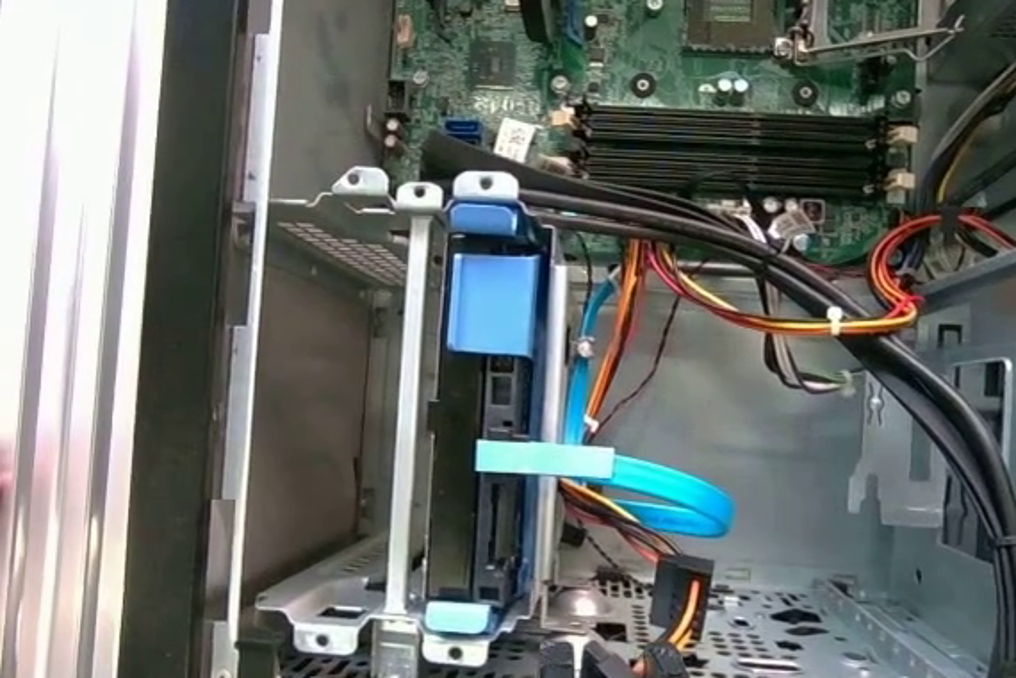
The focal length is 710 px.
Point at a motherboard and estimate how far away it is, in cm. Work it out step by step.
Pixel: (704, 81)
Edges: (389, 91), (914, 112)
Apparent size = √((914 − 389)² + (112 − 91)²) = 525 px
Actual size ≈ 24.2 cm
Depth = focal length × actual size ÷ apparent size = 710 × 24.2 ÷ 525 = 32.7 cm
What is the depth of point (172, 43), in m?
0.176
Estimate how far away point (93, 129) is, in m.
0.359
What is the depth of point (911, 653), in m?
0.222
